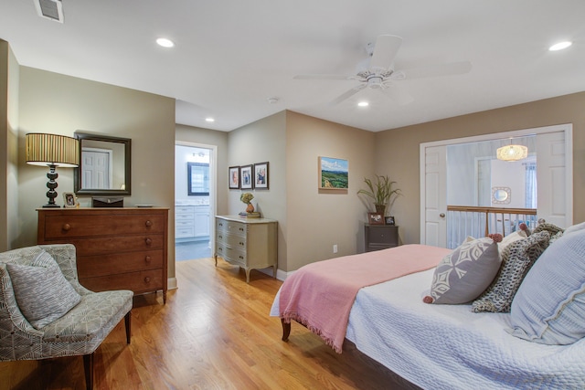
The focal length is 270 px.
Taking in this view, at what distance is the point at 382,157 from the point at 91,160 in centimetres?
439

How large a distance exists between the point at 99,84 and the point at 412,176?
4539 mm

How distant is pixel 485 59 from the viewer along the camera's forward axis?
93.4 inches

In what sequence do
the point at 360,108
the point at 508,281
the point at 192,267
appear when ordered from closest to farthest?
1. the point at 508,281
2. the point at 360,108
3. the point at 192,267

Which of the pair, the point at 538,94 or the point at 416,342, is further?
the point at 538,94

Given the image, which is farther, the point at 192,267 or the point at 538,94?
the point at 192,267

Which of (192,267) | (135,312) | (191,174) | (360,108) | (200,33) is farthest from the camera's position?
(191,174)

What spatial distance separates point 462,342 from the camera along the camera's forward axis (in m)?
1.18

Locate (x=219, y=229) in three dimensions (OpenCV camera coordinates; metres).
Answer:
(-1.18, 0.57, 4.40)

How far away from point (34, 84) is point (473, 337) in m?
3.93

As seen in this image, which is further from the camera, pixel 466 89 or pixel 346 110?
pixel 346 110

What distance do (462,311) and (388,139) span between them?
159 inches

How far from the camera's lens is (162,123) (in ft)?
10.9

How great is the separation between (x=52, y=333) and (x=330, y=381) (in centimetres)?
165

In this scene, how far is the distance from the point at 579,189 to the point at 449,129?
1.67 meters

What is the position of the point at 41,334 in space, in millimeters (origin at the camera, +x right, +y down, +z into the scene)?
(-1392, 776, 1499)

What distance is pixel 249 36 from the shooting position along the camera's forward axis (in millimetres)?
2037

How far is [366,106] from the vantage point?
3.62 meters

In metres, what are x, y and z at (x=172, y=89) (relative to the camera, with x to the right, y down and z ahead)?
(-1.38, -1.20, 3.10)

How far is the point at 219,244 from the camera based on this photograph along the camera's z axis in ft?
14.4

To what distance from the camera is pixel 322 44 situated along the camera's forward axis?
213cm

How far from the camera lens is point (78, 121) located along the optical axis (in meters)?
2.81

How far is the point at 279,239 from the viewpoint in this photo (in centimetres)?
390
